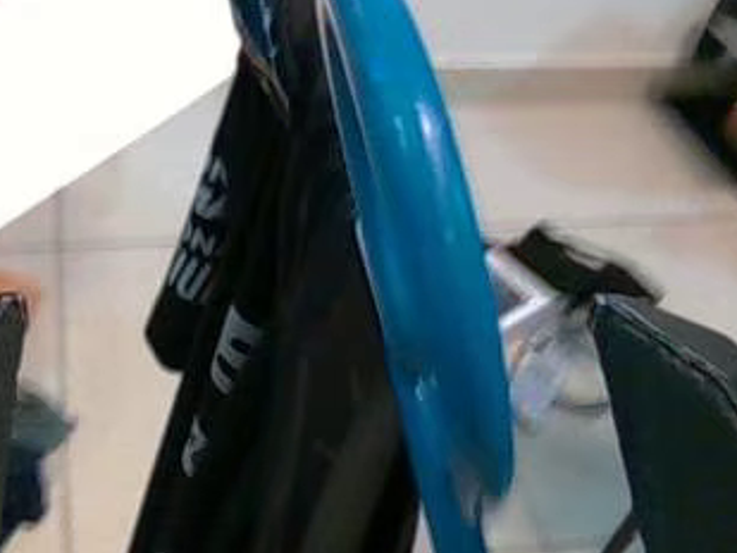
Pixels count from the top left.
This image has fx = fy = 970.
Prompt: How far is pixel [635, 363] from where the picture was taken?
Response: 10.8 cm, roughly.

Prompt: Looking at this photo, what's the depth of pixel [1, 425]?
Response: Close to 9.5 cm.

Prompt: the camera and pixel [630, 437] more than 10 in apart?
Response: nope

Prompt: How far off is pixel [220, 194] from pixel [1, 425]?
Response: Just about 21.2 cm.

